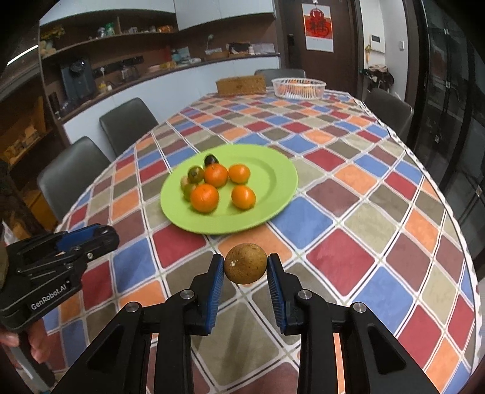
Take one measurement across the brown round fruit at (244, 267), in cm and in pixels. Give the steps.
Real size ≈ 2.7 cm
Opposite edges: (243, 285), (247, 242)
Apparent size = √((247 - 243)² + (285 - 242)²) = 43 px
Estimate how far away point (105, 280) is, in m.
0.20
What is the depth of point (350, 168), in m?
0.31
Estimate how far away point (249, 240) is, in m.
0.23
